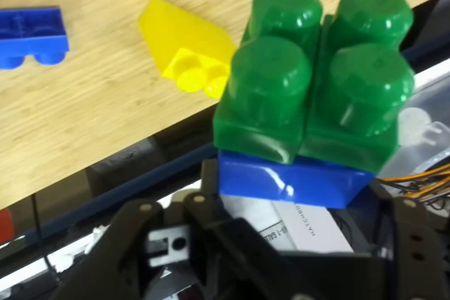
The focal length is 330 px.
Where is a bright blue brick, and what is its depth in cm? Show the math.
Location: (281, 181)
Edges: (219, 170), (362, 188)
Apparent size = √((362 − 219)² + (188 − 170)²) = 144 px
True size ≈ 5.9 cm
Depth = focal length × true size ÷ apparent size = 330 × 5.9 ÷ 144 = 13.5 cm
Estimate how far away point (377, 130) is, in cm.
10.9
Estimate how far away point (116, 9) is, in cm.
29.5
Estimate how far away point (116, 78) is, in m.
0.356
